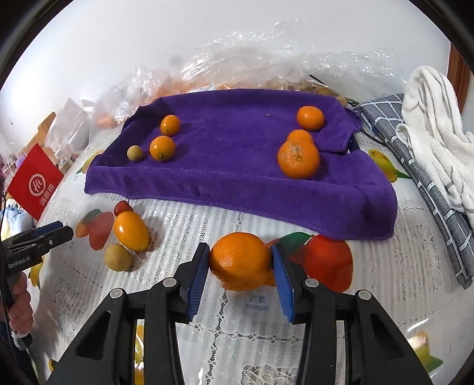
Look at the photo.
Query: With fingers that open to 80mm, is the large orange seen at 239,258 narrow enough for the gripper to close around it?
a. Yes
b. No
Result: a
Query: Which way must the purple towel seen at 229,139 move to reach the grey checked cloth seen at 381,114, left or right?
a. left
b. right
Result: b
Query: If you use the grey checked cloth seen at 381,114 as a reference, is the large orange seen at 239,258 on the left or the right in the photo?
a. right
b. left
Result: b
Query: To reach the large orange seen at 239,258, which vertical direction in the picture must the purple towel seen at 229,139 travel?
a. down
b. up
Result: a
